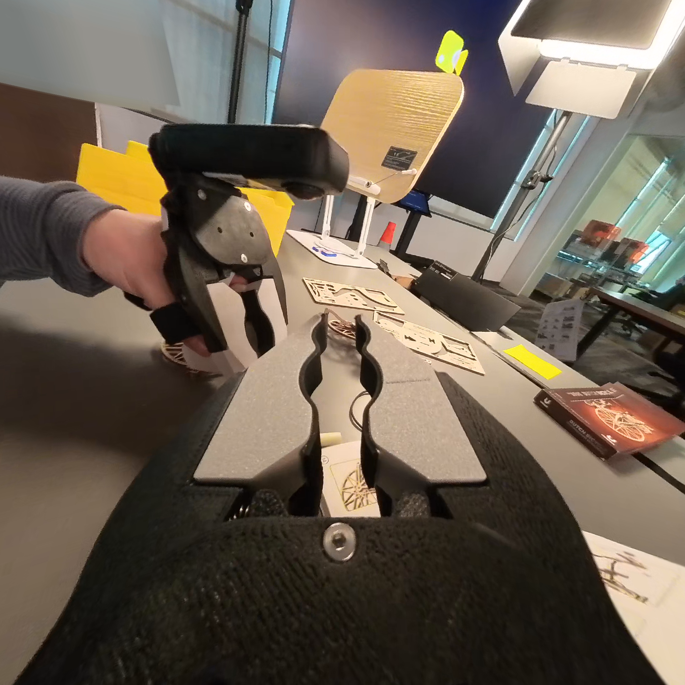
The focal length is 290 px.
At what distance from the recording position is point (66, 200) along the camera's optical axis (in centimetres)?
18.8

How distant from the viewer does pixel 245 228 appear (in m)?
0.201

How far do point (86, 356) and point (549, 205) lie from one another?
19.044 ft

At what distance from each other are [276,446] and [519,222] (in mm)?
5581

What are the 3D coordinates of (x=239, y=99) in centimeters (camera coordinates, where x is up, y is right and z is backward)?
(194.1, -82.3, -229.7)

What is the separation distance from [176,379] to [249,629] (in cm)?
21.8

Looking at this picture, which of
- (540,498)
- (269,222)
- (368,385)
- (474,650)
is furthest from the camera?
(269,222)

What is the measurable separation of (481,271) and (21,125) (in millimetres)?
2838

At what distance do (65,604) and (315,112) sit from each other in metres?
1.693

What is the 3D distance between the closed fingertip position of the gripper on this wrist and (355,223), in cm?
181.8

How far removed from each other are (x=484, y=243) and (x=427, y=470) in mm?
5060

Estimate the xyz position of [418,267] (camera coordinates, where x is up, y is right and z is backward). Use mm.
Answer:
(585, 587, -2226)

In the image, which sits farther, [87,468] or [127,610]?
[87,468]

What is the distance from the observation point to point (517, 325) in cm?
333.1

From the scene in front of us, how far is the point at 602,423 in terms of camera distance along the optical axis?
337 millimetres

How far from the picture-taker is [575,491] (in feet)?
0.838

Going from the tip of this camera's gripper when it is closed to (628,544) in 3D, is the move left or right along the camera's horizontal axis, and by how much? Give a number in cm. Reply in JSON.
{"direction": "right", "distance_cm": 22.3}

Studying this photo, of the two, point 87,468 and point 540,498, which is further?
point 87,468

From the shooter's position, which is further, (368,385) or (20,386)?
(20,386)

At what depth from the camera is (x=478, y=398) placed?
13.34 inches

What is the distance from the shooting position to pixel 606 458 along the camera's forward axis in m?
0.306

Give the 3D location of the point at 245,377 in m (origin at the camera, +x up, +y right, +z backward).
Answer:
(-0.011, -0.032, -0.094)

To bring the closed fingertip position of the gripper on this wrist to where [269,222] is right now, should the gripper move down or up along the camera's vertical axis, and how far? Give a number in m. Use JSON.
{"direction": "up", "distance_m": 0.190}

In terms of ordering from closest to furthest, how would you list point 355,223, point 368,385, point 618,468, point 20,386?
1. point 368,385
2. point 20,386
3. point 618,468
4. point 355,223

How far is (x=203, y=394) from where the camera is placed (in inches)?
8.69

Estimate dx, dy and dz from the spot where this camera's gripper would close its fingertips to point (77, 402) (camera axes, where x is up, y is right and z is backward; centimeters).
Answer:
(-5.2, -16.9, -3.1)

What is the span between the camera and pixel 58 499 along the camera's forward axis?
0.458 feet
